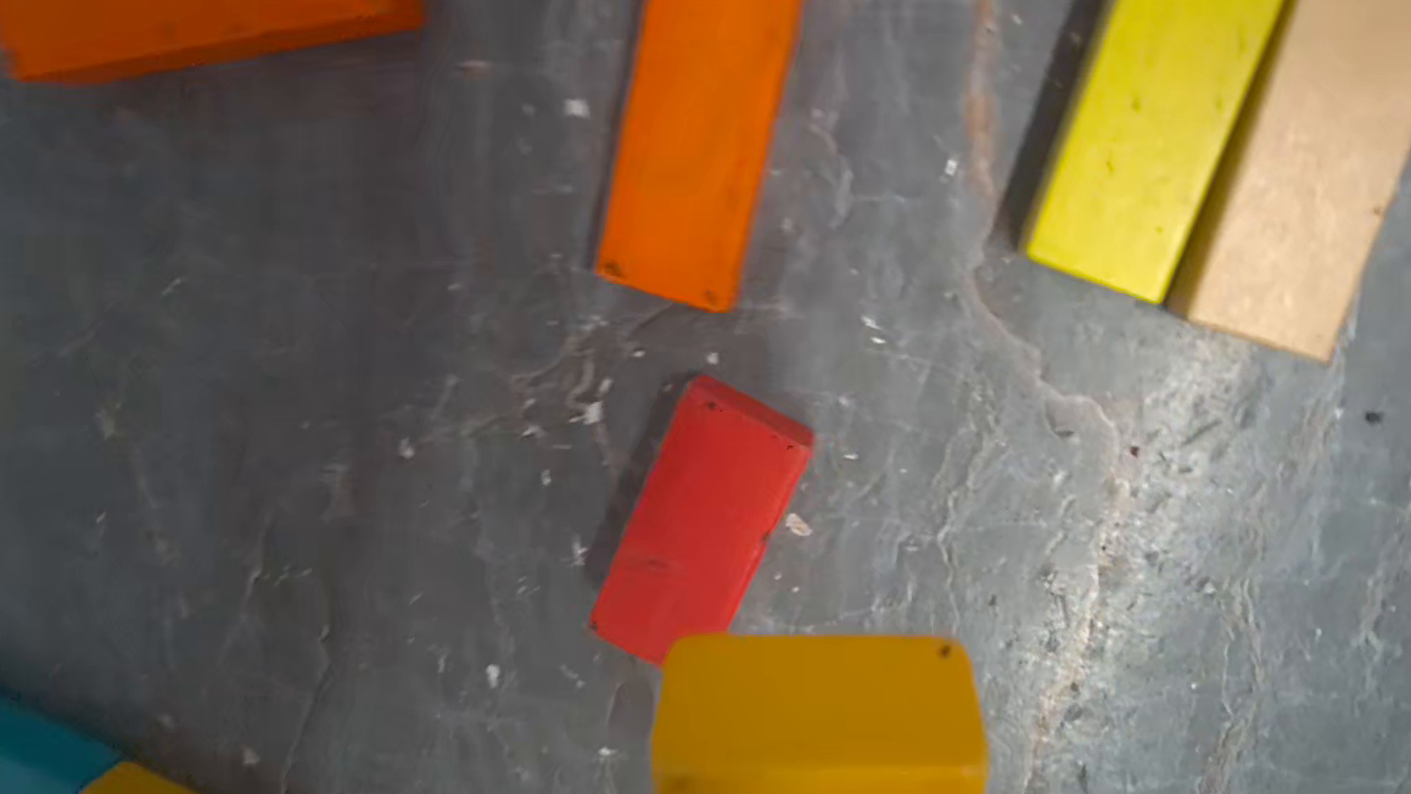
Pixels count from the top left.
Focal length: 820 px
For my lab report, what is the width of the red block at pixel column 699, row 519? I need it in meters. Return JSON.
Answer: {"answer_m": 0.029}
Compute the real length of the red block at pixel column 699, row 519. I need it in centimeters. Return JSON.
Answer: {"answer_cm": 6.1}
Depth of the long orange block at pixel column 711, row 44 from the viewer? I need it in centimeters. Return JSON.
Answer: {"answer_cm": 15.9}
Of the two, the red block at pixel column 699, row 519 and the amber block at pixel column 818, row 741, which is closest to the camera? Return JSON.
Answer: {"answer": "amber block"}
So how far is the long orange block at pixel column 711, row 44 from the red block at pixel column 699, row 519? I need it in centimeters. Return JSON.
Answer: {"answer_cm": 9.1}
